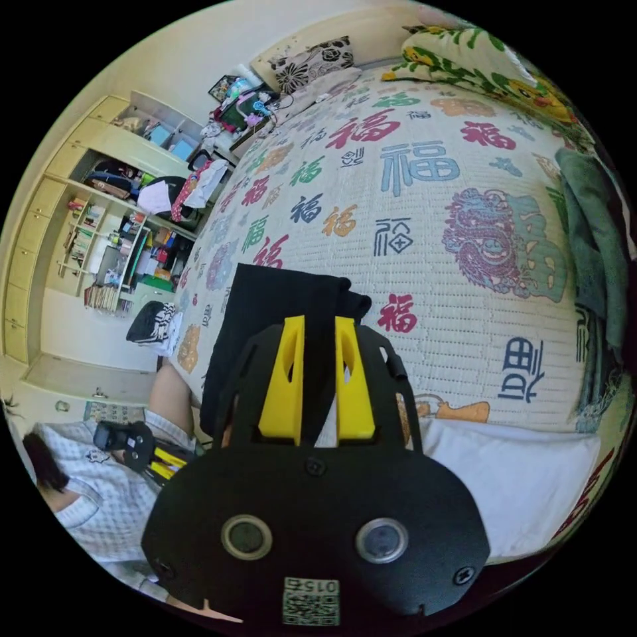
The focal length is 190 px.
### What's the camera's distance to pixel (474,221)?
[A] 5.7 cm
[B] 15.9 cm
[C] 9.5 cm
B

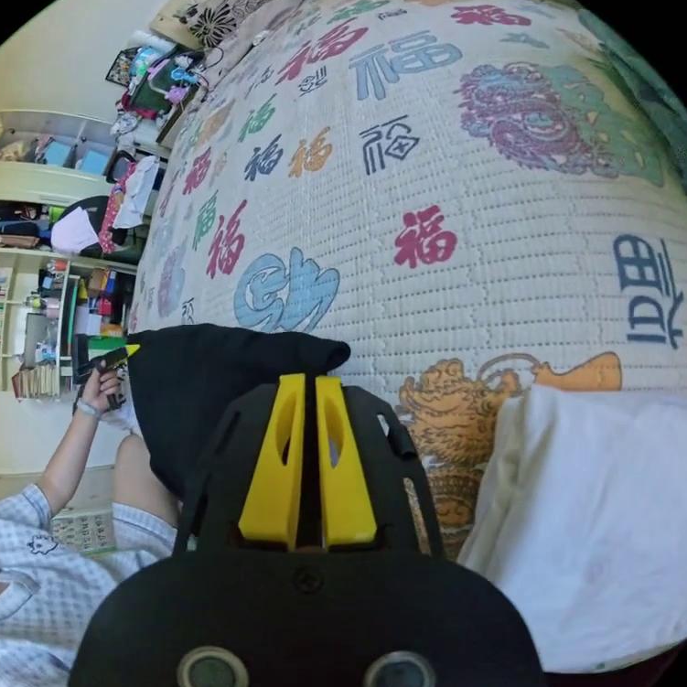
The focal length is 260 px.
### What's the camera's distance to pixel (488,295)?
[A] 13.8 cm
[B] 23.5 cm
A

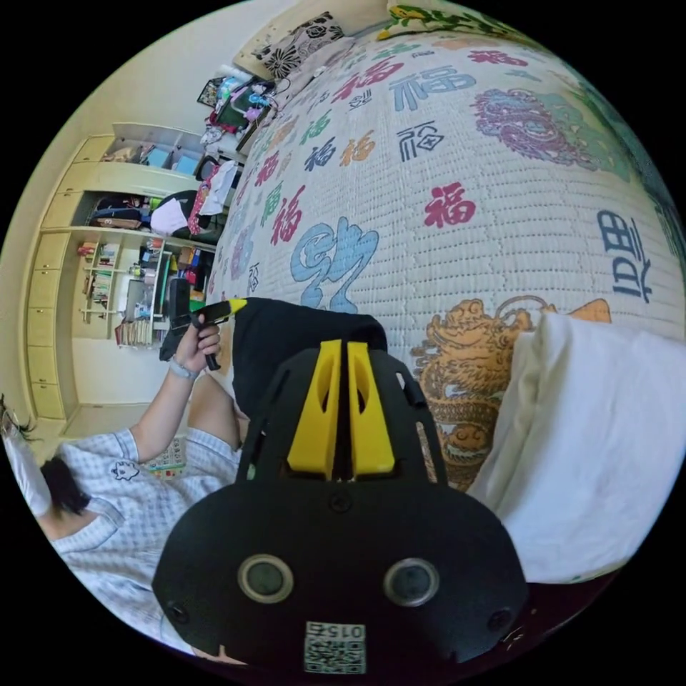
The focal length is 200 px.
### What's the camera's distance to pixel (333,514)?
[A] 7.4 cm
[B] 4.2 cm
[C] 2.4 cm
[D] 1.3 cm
B

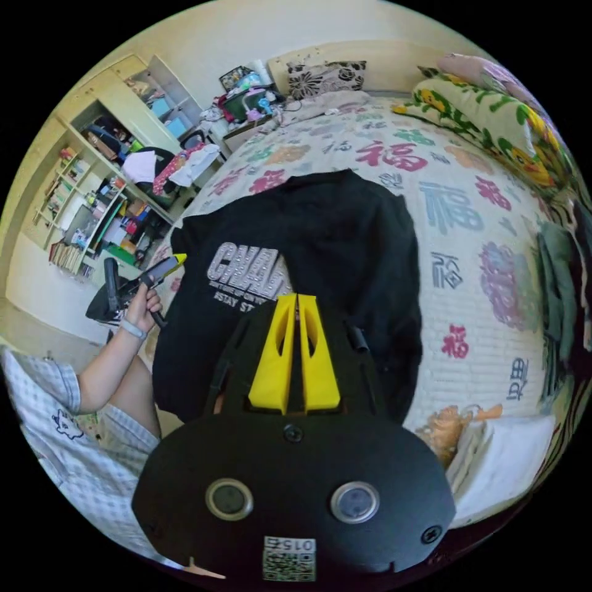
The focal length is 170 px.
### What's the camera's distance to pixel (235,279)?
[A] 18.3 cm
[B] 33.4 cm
B

